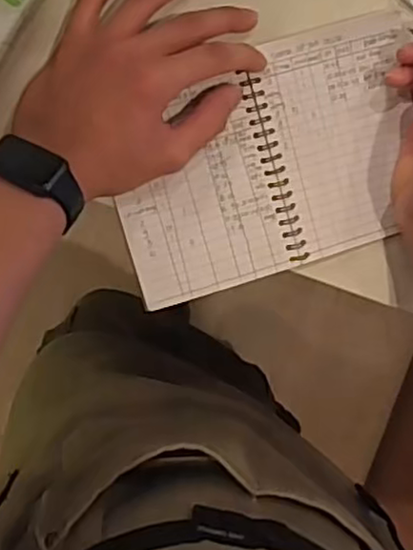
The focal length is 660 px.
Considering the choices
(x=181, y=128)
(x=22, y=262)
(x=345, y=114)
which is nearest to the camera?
(x=22, y=262)

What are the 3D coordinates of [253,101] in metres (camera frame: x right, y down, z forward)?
(0.030, -0.113, 0.420)

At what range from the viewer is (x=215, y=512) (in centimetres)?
40.3

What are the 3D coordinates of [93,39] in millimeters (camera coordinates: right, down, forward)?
(-67, -141, 385)

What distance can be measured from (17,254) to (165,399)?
0.907 ft

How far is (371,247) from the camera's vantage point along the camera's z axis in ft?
1.494

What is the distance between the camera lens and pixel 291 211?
43.4cm

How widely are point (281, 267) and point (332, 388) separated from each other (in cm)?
103.6

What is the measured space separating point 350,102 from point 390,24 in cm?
5.5

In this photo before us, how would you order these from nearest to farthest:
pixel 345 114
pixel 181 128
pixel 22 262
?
pixel 22 262
pixel 181 128
pixel 345 114

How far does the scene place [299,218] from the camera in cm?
43.6

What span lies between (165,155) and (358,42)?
5.94 inches

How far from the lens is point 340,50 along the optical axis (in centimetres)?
42.2

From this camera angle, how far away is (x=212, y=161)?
16.67 inches

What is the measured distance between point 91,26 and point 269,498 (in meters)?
0.307

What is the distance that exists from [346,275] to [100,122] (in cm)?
20.0

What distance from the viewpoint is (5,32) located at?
364mm

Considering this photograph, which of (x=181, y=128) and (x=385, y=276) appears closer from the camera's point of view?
(x=181, y=128)

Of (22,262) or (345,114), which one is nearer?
(22,262)

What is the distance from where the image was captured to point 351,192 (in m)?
0.443

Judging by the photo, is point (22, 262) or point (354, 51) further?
point (354, 51)

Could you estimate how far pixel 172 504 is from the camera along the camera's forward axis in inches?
16.34

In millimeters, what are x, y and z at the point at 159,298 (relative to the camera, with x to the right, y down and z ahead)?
(-30, 14, 434)
